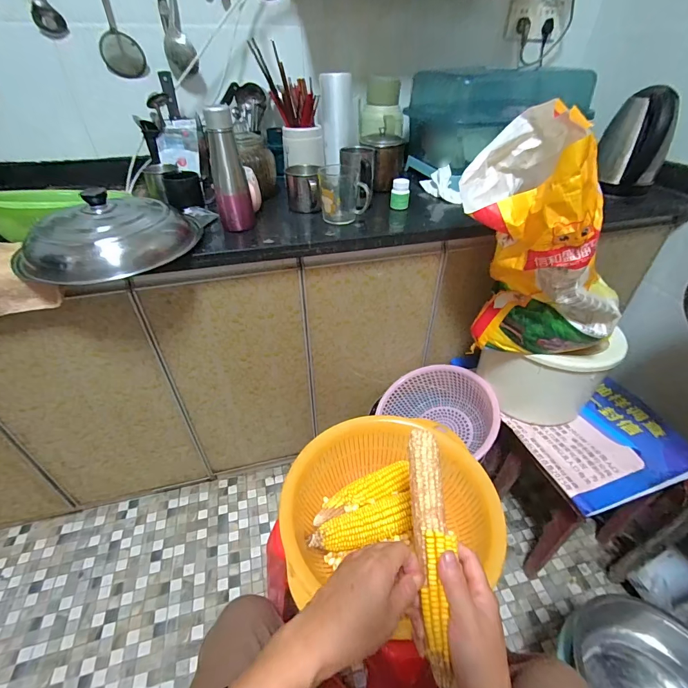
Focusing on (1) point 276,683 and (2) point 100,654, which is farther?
(2) point 100,654

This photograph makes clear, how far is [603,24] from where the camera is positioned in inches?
42.07

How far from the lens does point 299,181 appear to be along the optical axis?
804mm

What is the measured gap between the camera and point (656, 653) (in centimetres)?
66.6

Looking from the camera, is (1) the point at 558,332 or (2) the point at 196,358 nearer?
(1) the point at 558,332

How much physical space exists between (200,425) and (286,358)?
1.044 ft

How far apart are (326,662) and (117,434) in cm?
89.1

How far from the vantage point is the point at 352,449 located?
0.638 meters

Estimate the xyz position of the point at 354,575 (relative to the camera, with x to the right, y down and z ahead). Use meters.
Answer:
(0.009, 0.198, 0.308)

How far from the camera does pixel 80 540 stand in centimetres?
101.4

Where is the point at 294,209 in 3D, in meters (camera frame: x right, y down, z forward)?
(-0.117, -0.315, 0.843)

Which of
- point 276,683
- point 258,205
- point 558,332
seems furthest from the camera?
point 258,205

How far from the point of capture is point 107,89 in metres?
0.938

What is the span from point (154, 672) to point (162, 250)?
92.0 centimetres

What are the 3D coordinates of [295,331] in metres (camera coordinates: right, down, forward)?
(-0.119, -0.031, 0.884)

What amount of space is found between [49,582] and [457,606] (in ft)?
3.698

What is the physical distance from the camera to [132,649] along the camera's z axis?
0.833 metres

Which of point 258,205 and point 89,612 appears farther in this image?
point 89,612

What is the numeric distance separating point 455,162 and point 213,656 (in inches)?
48.16

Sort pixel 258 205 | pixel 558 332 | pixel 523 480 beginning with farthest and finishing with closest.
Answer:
pixel 523 480, pixel 258 205, pixel 558 332

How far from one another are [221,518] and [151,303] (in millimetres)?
688

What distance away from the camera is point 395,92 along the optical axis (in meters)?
1.005

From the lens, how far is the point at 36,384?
0.799m
